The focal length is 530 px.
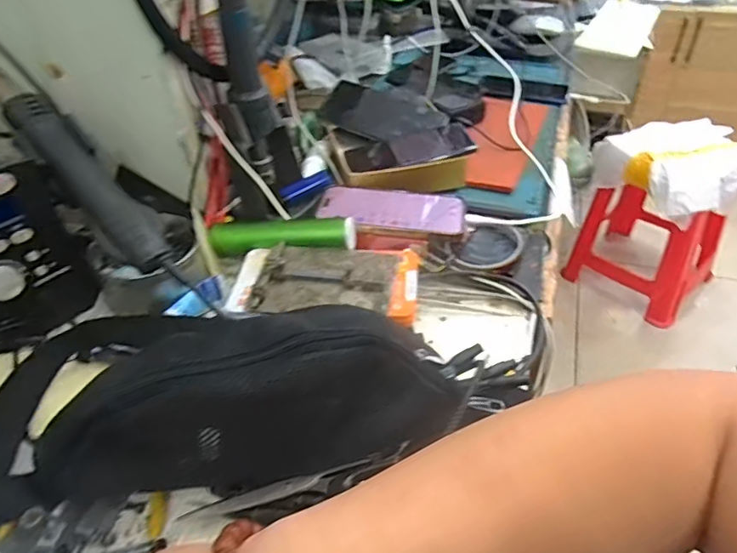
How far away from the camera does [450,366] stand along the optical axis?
404 mm

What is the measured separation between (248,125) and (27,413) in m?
0.32

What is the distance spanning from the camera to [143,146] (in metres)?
0.57

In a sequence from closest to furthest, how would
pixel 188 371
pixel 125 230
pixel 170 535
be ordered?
pixel 188 371 < pixel 170 535 < pixel 125 230

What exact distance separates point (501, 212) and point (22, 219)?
0.47 metres

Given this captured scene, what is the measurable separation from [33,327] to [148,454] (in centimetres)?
23.2

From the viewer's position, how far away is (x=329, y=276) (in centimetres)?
51.2

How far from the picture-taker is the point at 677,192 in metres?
1.32

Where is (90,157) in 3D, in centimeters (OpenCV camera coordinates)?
(-24.3, -10.5, 49.5)

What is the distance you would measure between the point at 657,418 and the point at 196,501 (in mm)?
312

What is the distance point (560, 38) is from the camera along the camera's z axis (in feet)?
3.81

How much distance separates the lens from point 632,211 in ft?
6.07

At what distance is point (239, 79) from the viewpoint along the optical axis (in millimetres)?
541

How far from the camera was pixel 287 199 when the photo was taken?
25.05 inches

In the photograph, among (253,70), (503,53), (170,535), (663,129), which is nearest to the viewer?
(170,535)

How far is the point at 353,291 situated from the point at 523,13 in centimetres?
96.2

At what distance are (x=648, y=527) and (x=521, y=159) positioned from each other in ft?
1.83

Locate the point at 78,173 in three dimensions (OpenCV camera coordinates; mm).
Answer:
(-245, -88, 480)

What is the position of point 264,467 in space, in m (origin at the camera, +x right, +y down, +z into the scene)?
(-0.070, 0.131, 0.376)

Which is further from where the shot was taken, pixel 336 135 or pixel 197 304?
pixel 336 135

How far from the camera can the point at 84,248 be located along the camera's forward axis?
51.1cm

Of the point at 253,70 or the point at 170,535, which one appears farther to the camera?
the point at 253,70

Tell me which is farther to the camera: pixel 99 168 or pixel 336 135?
pixel 336 135
